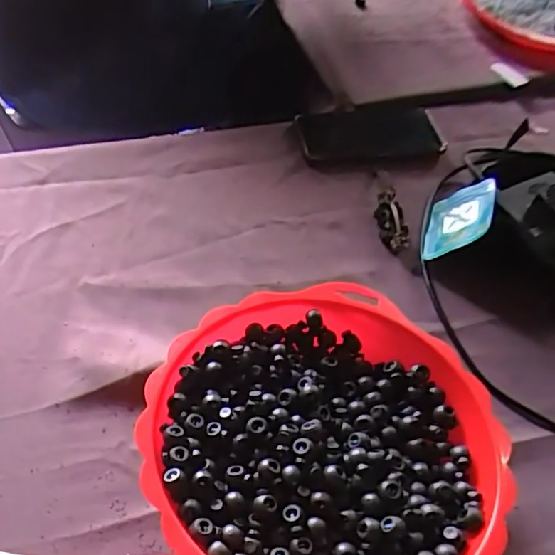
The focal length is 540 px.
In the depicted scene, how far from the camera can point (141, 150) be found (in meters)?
0.65

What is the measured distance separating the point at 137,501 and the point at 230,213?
326 mm

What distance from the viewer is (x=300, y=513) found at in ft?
1.12

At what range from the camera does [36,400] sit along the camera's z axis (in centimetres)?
41.7

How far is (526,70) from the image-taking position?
2.682 feet

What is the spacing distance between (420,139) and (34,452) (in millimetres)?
552

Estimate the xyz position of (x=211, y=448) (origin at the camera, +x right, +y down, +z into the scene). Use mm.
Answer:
(-47, 120, 362)

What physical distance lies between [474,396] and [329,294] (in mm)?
130

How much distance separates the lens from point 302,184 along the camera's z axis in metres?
0.65

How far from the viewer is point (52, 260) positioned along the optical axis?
53.1cm

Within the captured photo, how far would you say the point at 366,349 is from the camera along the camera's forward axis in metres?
0.45

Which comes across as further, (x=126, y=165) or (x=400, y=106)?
(x=400, y=106)

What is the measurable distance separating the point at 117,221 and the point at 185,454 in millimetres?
303

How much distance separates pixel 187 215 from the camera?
598 mm

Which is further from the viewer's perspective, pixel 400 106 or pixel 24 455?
pixel 400 106

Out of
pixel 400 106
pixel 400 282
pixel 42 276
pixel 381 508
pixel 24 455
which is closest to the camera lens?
pixel 381 508

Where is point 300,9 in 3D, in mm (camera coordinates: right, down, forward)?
(18, -350, 862)

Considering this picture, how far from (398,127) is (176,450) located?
0.53 metres

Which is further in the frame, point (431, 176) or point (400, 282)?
point (431, 176)

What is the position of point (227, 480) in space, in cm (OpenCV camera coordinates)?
(-3.5, 14.0, 35.4)

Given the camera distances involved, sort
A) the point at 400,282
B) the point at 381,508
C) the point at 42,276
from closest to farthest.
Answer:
1. the point at 381,508
2. the point at 42,276
3. the point at 400,282

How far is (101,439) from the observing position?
40.7cm

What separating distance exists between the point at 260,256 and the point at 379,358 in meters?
0.18
